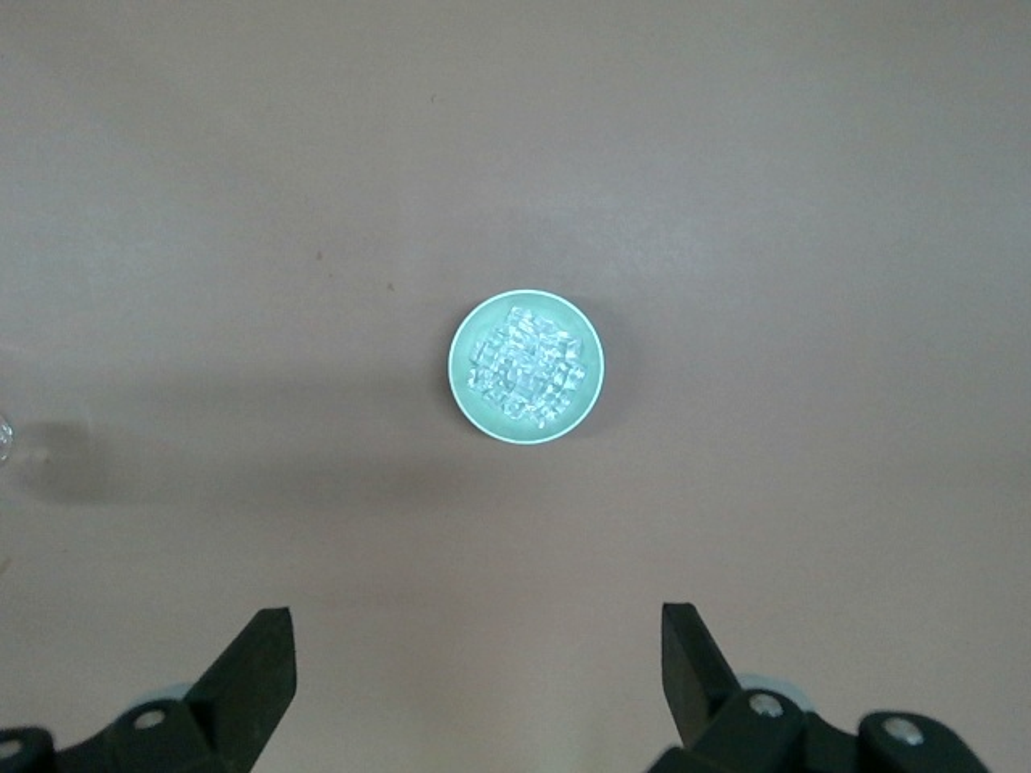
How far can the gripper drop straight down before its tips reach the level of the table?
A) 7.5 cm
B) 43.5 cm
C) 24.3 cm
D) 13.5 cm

B)

